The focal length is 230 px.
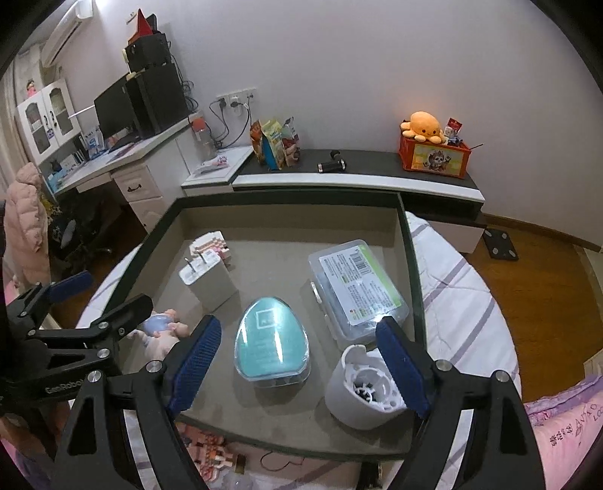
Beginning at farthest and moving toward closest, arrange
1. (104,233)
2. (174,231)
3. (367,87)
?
(104,233) → (367,87) → (174,231)

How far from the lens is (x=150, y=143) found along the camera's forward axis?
0.799 m

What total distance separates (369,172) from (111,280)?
98.6 cm

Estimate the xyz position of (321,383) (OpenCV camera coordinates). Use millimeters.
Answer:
(19, 98, 162)

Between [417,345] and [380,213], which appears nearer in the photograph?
[417,345]

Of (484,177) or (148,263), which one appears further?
(484,177)

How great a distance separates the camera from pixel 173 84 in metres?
0.843

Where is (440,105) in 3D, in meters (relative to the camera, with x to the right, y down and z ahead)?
(0.705, -0.754, 0.799)

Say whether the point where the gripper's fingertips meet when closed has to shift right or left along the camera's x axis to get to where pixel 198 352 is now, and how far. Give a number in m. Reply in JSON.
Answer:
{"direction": "left", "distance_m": 0.042}

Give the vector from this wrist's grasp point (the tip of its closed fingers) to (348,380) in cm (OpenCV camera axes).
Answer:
(2.9, 3.4, -1.1)

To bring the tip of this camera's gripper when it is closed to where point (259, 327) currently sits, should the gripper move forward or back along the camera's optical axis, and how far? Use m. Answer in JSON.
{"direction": "forward", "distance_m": 0.037}

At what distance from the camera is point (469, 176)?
866 millimetres

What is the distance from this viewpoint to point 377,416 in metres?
0.105

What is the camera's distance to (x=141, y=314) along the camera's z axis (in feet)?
0.413

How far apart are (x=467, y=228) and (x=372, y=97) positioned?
765mm

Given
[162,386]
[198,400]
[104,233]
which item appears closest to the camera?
[162,386]

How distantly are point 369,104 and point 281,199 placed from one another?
40.14 inches

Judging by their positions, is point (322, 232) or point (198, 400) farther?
point (322, 232)

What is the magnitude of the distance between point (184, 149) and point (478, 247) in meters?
1.747

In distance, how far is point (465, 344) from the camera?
158 millimetres

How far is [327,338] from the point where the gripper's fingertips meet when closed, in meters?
0.070

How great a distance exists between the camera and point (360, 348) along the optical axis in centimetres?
13.2

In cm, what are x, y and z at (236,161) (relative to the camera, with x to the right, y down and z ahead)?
(-31.0, -50.1, 109.7)

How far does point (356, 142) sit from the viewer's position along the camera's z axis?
108.8cm

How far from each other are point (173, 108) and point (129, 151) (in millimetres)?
330

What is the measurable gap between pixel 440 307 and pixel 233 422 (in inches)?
8.24

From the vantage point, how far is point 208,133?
1118mm
